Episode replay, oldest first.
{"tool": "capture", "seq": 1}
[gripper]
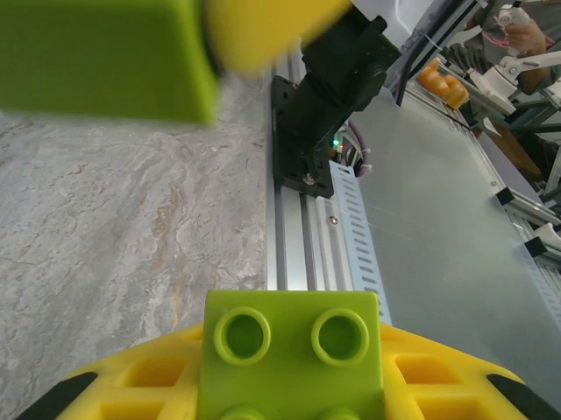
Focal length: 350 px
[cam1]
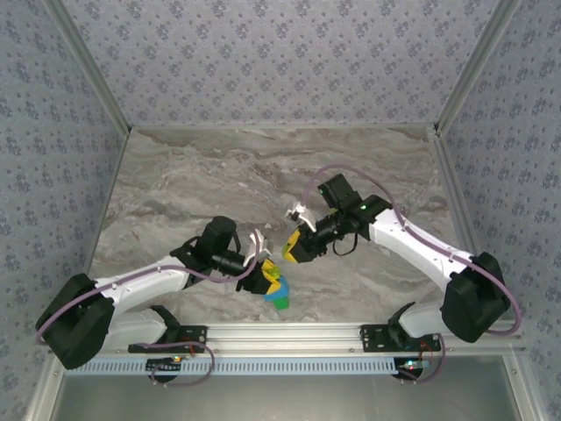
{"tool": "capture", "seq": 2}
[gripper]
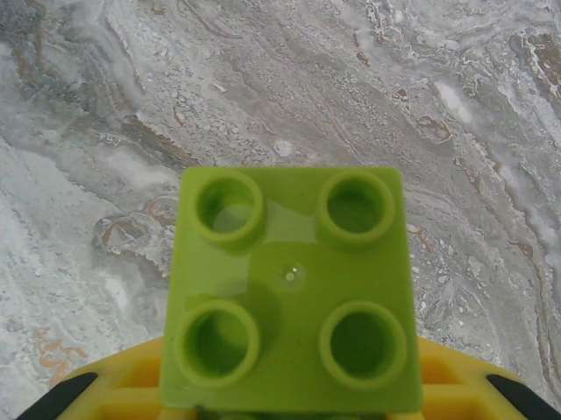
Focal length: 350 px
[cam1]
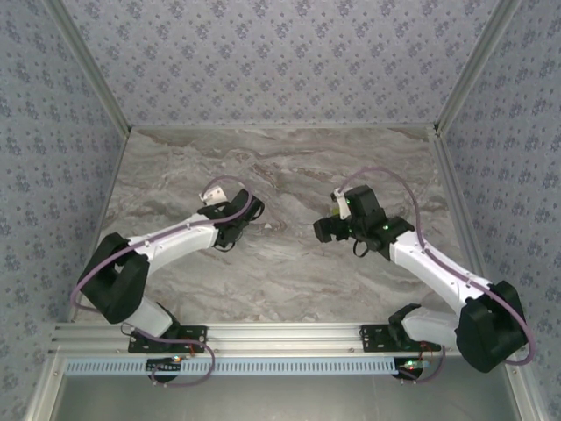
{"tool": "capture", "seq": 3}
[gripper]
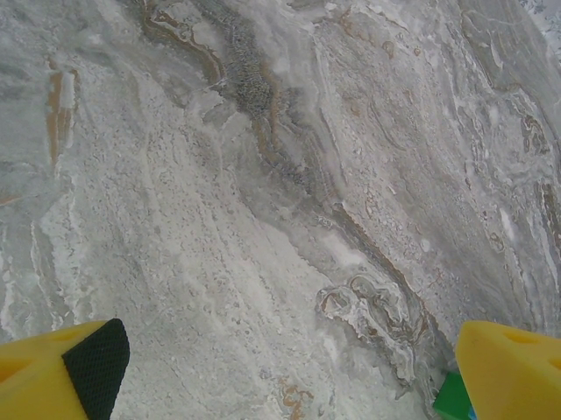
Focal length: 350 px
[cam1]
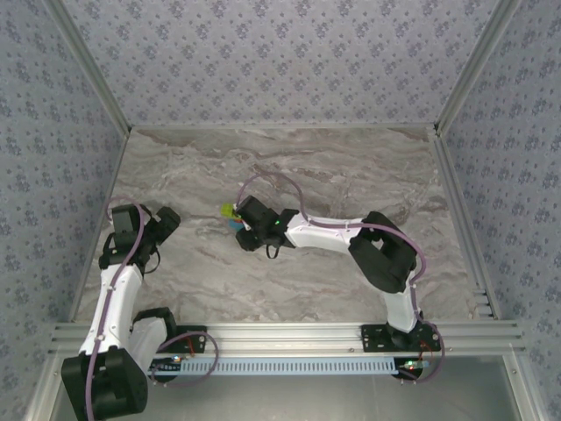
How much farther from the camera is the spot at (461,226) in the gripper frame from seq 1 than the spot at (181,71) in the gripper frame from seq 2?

305mm.

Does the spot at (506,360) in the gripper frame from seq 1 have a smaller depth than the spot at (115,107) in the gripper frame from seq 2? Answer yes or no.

No.

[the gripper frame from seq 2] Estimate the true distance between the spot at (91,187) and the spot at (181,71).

About 85mm.

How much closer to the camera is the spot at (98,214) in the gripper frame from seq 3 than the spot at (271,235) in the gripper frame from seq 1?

124mm.

